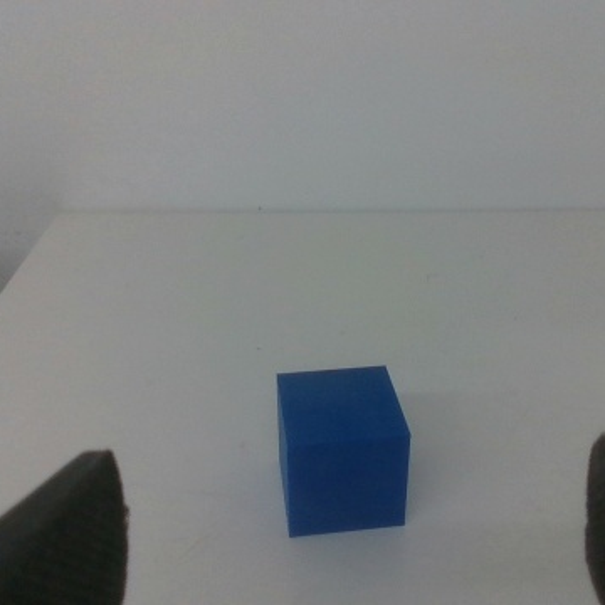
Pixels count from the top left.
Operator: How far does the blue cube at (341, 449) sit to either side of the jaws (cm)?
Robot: left: 0.2
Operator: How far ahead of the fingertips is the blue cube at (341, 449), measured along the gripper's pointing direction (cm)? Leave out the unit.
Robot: 16.5
